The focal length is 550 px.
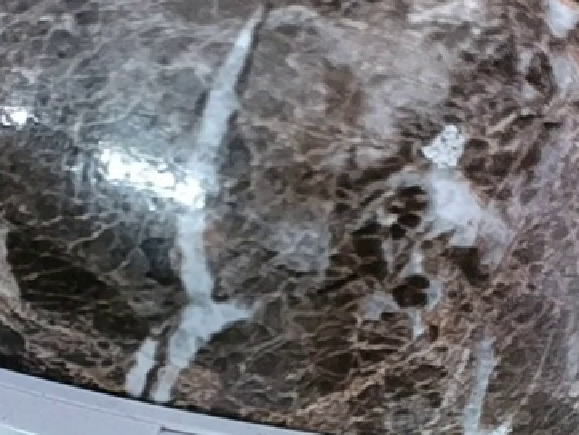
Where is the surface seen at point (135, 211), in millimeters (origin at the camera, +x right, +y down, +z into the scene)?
(-24, -1, 82)

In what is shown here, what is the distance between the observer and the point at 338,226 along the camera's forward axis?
8.0 cm

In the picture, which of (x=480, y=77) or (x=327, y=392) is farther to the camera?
(x=327, y=392)

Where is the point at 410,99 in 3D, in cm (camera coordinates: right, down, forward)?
(1.6, -1.6, 7.2)

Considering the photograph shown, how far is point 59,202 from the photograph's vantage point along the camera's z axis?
0.082 metres

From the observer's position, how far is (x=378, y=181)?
0.077m

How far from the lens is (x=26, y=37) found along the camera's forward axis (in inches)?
2.84

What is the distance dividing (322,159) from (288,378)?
0.127 ft

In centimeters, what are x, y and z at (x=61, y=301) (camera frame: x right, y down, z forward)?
(-4.0, 1.5, 9.0)

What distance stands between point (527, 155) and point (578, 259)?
0.064 ft

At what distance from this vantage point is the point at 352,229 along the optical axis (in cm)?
8.0

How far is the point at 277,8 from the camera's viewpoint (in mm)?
69

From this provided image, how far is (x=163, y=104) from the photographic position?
0.075 metres

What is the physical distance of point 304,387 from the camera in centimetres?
9.2

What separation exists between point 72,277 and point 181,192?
2.6 cm

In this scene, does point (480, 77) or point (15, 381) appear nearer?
point (480, 77)

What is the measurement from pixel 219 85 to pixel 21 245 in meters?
0.045

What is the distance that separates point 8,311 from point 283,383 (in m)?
0.053

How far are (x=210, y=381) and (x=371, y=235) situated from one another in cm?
3.9

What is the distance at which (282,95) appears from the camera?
0.073 m
